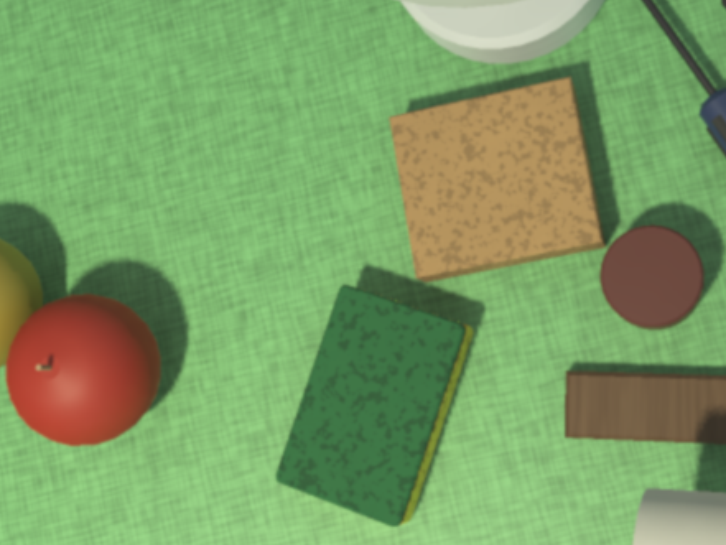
Report the point-to-point distance between the surface at (x=502, y=501) and the box at (x=496, y=181).
Estimated: 5.8 in.
Work out which of the surface at (x=687, y=519) and the surface at (x=451, y=23) is closer to the camera.
The surface at (x=687, y=519) is the nearer one.
Distance between the surface at (x=451, y=23) and the surface at (x=409, y=422) please
The distance is about 7.2 in.
Please report the distance between the lens and the box at (x=496, y=181).
Around 23.1 in.
